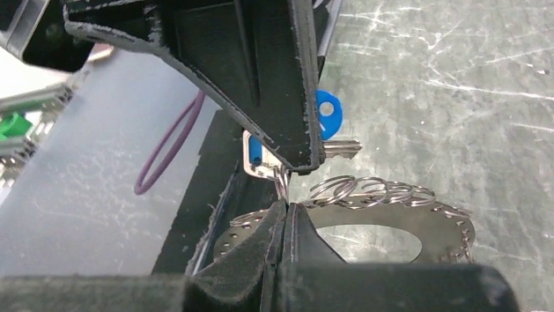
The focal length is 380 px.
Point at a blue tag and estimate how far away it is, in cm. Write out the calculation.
Pixel: (330, 122)
Edge pixels: (327, 91), (333, 135)
Size in the image = √((333 − 327)² + (135 − 91)²) = 44 px
Real size ≈ 1.9 cm
Distance = focal length × real size ÷ size in the image = 380 × 1.9 ÷ 44 = 16.4 cm
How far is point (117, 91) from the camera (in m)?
0.617
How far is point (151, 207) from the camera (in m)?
0.420
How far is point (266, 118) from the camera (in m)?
0.163
